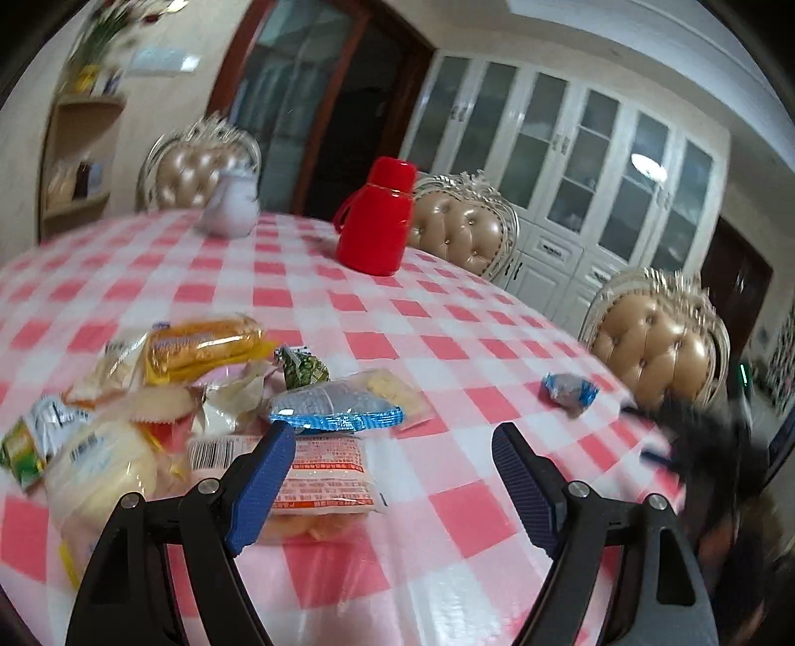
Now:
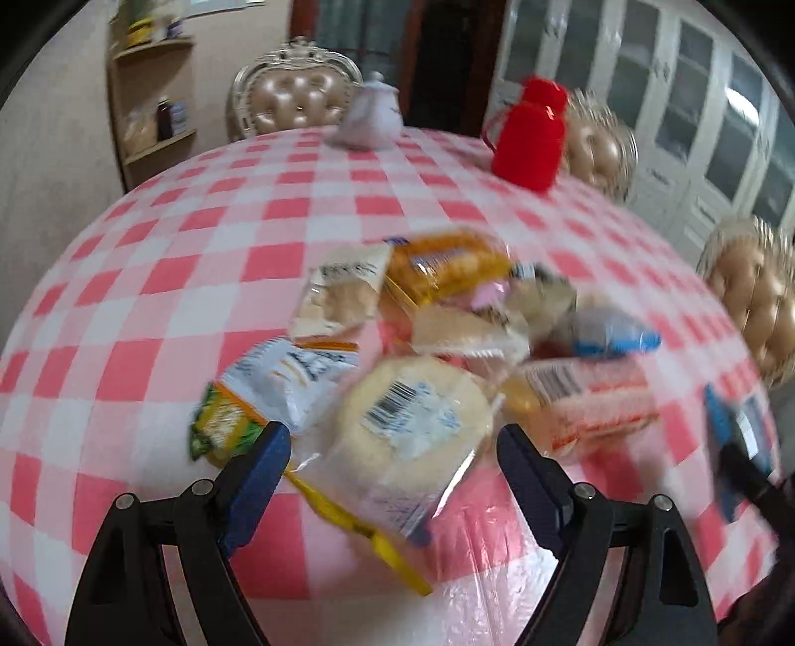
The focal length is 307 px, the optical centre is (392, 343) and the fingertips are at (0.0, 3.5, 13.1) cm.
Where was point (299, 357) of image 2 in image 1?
[56, 409]
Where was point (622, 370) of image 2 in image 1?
[311, 449]
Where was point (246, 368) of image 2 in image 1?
[33, 412]
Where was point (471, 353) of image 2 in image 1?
[159, 421]
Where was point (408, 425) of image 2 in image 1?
[81, 462]
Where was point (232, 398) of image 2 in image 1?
[24, 430]
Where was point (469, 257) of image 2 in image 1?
[216, 341]
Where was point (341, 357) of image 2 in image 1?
[85, 414]
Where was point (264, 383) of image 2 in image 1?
[37, 423]
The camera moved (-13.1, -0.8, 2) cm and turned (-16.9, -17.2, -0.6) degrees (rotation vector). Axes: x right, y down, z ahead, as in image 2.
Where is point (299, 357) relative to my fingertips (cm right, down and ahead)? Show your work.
Same point in image 1: (56, 409)
Lens distortion: too large to triangulate
Estimated depth ≈ 14.8 cm
Right of the camera = (x - centre x) * depth / focal length = (299 - 392) * 14.8 / 307 = -4.5 cm
Down from the camera = (y - centre y) * depth / focal length = (357 - 343) * 14.8 / 307 = 0.7 cm
Offset = (right, down, depth) - fingertips = (-4.5, 0.7, 14.8) - (0.0, 3.5, 13.1) = (-4.5, -2.8, 1.7) cm
Between the fingers? no
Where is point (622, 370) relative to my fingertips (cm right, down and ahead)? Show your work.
Same point in image 1: (311, 449)
Lens distortion: too large to triangulate
Estimated depth ≈ 14.3 cm
Right of the camera ≈ 13.5 cm
Down from the camera ≈ 1.6 cm
Offset = (right, down, depth) - fingertips = (13.5, 1.6, 14.3) - (0.0, 3.5, 13.1) = (13.5, -1.9, 1.2) cm
Between the fingers? no
